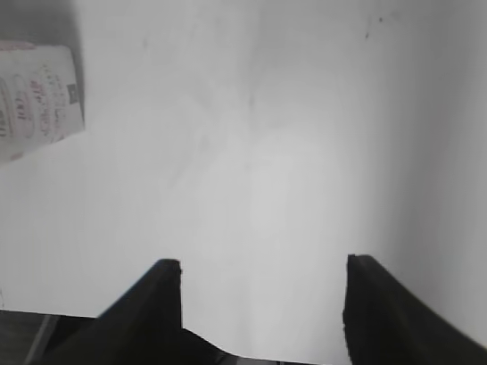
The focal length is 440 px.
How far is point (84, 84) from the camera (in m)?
0.27
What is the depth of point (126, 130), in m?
0.27
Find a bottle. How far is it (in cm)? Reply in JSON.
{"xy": [29, 80], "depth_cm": 21.5}
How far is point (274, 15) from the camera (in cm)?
24.1
